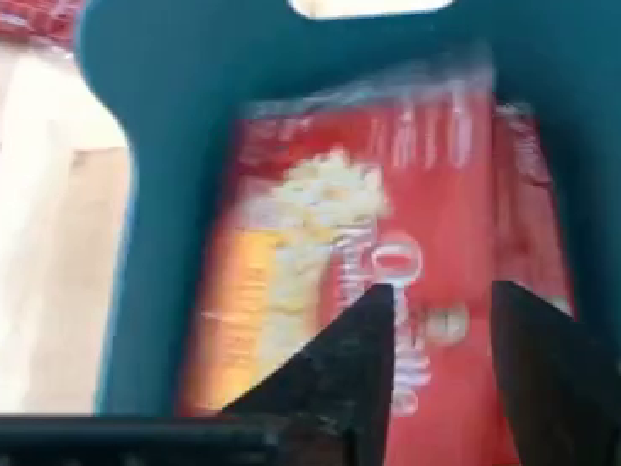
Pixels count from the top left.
Operator: depth of the surface at (x=340, y=329)
Robot: Approx. 3.3in
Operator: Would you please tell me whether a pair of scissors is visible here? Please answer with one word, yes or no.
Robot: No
Operator: If I drew a straight line from the bag at pixel (x=349, y=224) to the surface at (x=513, y=39), how long would it be?
Robot: Approx. 3.7in
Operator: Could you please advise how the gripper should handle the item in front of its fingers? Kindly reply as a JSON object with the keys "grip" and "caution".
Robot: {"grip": "pinch the package gently by an edge and lift it straight up", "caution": "avoid squeezing hard, as the thin wrapping could tear"}
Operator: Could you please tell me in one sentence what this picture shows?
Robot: A dark gripper reaches into a teal bin holding red popcorn packages with a picture of popcorn on the front.
